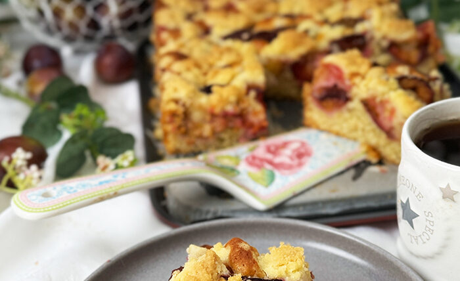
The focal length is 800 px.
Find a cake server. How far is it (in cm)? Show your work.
Location: (221, 170)
Edge pixels: (11, 201), (363, 151)
Size in the image = sqrt((363 - 11)**2 + (201 - 151)**2) = 356 px
Real size ~ 24.0 cm
Distance = focal length * real size / size in the image = 800 * 24.0 / 356 = 53.9 cm
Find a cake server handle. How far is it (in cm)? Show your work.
Location: (110, 188)
Edge pixels: (11, 205), (234, 184)
Size in the image = sqrt((234 - 11)**2 + (205 - 184)**2) = 224 px
Real size ~ 13.4 cm
Distance = focal length * real size / size in the image = 800 * 13.4 / 224 = 47.9 cm
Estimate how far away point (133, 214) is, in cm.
53.0
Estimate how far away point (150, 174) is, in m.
0.503
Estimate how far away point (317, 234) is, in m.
0.464
